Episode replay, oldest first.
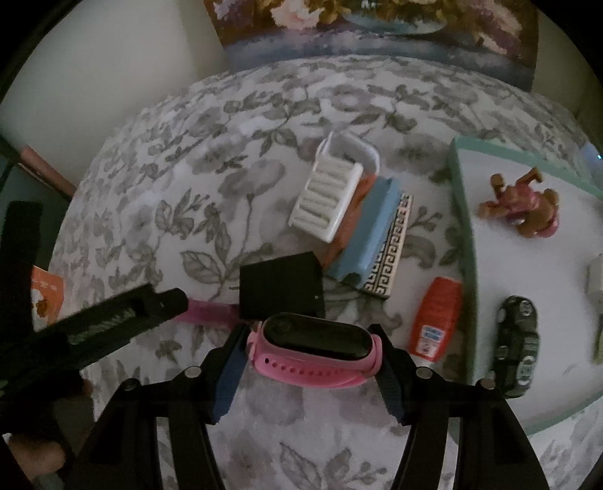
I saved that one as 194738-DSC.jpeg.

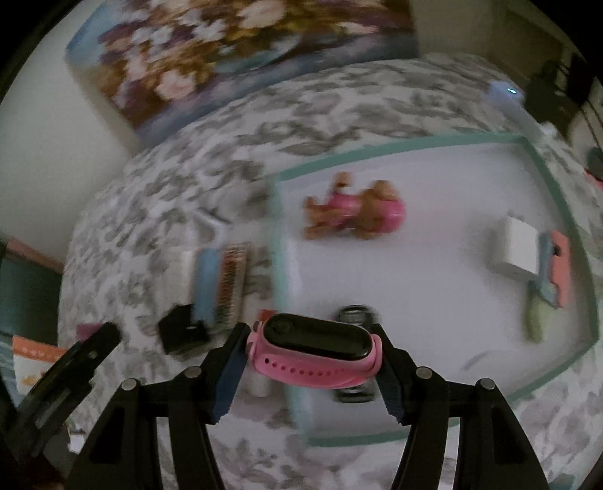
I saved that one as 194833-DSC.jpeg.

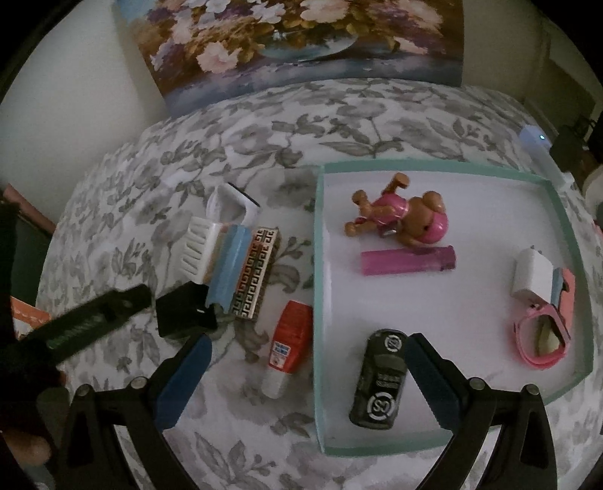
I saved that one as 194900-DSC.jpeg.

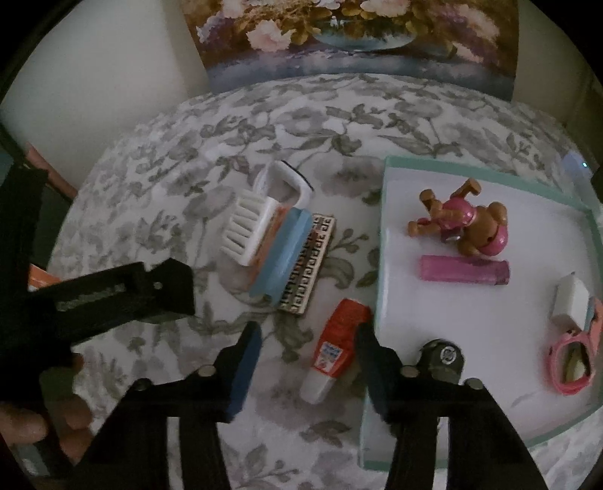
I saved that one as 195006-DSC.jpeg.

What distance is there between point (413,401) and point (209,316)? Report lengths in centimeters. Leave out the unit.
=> 17
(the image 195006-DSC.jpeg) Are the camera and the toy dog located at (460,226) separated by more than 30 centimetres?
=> nope
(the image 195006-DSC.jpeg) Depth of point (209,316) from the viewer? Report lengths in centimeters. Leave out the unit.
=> 18
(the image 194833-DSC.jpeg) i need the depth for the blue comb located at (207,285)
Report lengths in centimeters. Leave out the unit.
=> 18
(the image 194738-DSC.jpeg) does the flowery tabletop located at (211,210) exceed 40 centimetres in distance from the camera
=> nope
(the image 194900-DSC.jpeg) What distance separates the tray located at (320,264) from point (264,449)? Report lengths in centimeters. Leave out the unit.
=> 16
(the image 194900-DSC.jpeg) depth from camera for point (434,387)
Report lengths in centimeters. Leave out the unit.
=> 7
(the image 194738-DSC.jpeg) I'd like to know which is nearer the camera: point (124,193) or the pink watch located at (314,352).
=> pink watch located at (314,352)
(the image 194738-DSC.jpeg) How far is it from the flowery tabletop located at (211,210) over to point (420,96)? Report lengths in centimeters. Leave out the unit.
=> 28
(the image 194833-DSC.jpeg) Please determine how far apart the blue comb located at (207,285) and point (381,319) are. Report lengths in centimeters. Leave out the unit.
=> 14
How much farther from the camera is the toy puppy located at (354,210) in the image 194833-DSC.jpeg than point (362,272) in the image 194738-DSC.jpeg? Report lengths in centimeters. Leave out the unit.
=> 4
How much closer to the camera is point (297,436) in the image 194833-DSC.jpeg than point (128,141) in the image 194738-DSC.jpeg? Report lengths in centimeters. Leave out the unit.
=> 19
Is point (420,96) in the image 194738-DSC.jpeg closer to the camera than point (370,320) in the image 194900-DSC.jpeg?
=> nope
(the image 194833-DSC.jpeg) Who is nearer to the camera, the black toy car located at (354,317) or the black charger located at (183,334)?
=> black toy car
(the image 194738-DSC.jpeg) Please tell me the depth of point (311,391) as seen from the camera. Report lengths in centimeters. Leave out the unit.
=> 14
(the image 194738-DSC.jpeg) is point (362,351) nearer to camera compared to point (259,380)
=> yep
